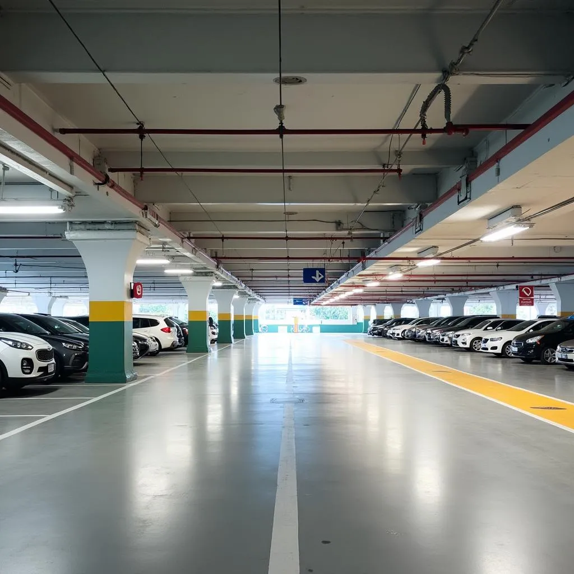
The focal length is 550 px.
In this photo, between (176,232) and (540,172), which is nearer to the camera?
(540,172)

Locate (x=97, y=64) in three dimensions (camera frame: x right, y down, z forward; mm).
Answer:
(-1824, -2149, 5293)

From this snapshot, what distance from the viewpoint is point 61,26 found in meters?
5.34

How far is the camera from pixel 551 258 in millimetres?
18078

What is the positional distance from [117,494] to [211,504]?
82 cm

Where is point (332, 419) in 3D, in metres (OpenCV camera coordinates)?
(0.63, 1.83, 7.60)

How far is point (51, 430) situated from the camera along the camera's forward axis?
686 cm

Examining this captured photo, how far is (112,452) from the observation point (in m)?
5.71

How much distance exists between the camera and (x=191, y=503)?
4.14 meters

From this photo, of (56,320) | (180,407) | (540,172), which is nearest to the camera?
(540,172)

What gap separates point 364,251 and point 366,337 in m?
26.5

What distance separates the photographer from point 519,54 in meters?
5.41

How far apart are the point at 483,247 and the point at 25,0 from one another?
47.4ft

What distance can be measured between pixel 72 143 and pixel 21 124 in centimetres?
212

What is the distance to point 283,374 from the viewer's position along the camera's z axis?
13734 millimetres

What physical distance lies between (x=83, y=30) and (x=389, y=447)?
17.2 feet

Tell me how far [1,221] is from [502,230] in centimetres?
1160

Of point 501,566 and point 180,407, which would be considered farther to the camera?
point 180,407

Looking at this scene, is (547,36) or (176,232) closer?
(547,36)

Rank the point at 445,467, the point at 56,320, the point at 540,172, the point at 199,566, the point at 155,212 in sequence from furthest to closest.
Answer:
the point at 56,320 > the point at 155,212 > the point at 540,172 > the point at 445,467 > the point at 199,566

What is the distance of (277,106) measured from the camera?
21.0 ft

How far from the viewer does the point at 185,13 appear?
5.33 m

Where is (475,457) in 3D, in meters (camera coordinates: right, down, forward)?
(1.88, 1.70, 5.46)
